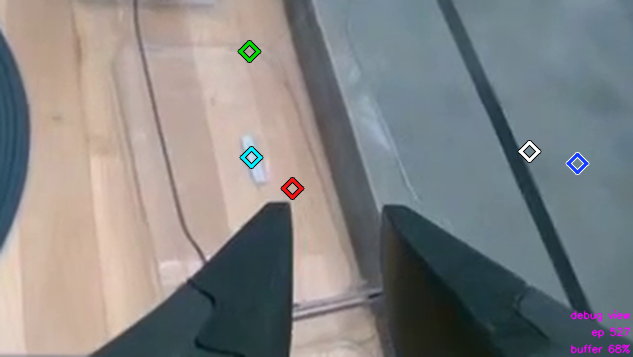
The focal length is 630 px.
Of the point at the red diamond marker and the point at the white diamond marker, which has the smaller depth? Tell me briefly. Looks like the point at the red diamond marker.
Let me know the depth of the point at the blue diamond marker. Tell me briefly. I'd say 221 cm.
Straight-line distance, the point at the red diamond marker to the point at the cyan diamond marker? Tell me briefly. Around 4 cm.
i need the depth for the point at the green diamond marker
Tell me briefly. 53 cm from the camera.
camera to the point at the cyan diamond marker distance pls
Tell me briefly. Roughly 49 cm from the viewpoint.
